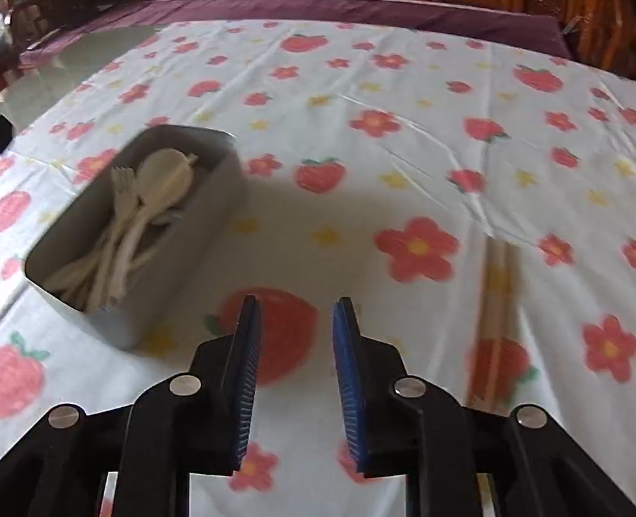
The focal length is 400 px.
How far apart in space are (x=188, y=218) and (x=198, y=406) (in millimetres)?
238

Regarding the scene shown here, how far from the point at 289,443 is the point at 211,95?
455 millimetres

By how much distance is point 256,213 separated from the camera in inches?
14.04

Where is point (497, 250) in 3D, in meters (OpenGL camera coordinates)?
(0.148, 0.003, -0.308)

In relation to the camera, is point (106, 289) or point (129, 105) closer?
point (106, 289)

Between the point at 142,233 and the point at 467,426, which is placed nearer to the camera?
the point at 467,426

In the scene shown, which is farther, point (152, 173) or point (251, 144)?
point (251, 144)

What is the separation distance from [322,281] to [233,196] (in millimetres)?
115

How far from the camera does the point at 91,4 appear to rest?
145.1 cm

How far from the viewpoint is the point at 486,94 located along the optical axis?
0.46 metres

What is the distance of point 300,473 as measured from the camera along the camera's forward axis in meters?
0.22

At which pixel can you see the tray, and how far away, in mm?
[196,229], 307 mm

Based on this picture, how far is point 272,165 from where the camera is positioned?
39.7 cm

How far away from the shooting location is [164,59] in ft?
2.02

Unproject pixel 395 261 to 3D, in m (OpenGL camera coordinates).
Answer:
(0.061, -0.003, -0.312)

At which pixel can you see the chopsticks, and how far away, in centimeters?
(495, 294), 28.3 centimeters

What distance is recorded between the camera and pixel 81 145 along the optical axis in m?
0.46

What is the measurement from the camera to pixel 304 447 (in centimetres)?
22.9

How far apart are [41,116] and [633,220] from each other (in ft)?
2.82
